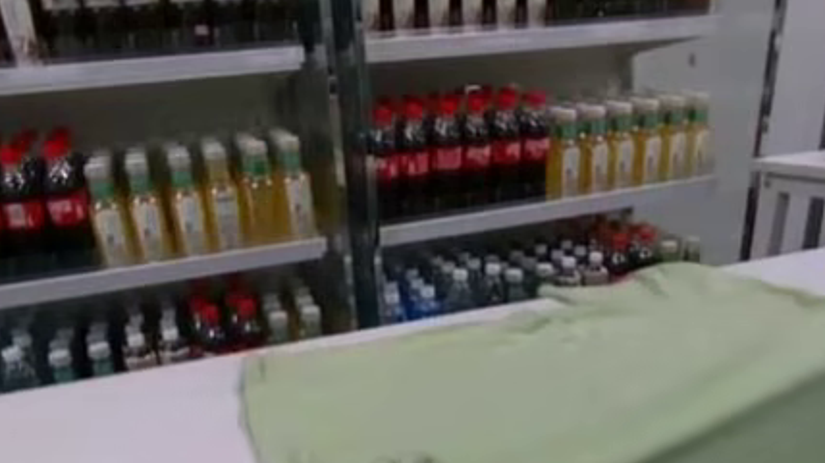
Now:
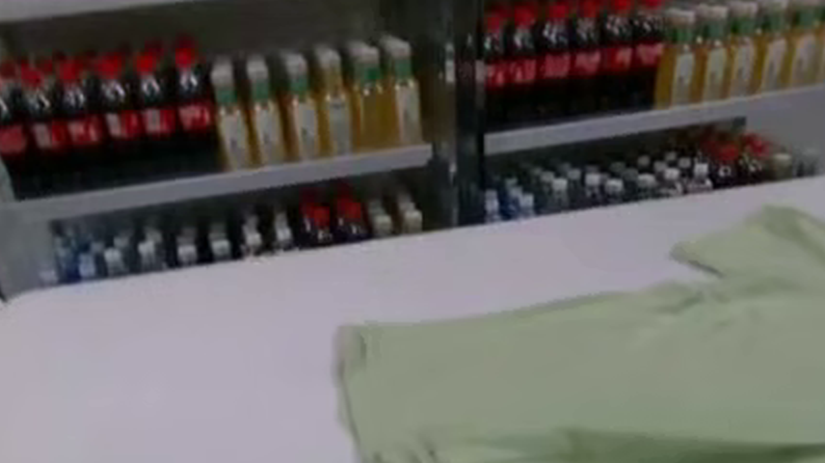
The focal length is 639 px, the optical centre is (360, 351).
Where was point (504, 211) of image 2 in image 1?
[405, 302]
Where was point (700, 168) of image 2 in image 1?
[595, 256]
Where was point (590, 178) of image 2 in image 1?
[490, 267]
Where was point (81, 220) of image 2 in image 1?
out of view
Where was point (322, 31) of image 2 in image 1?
[213, 125]
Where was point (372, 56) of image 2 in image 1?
[260, 149]
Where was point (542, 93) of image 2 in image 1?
[436, 185]
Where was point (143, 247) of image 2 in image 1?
[8, 353]
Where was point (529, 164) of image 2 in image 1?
[429, 255]
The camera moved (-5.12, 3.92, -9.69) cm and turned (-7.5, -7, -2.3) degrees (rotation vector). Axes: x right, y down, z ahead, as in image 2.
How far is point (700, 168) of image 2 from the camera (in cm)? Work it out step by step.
Match in image 1: (595, 256)
Lens distortion: small
With the camera's turn undone = (595, 256) rotated by (7.5, 7, 2.3) degrees = (703, 172)
Shift in y = 172 - 168 = 4 px, too small to triangulate
Depth: about 148.9 cm
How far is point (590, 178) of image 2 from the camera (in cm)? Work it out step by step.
Match in image 1: (490, 267)
Lens distortion: small
With the camera's turn undone = (490, 267) rotated by (7.5, 7, 2.3) degrees = (584, 183)
Shift in x = 584 - 590 = -6 px, too small to triangulate
Depth: about 145.1 cm
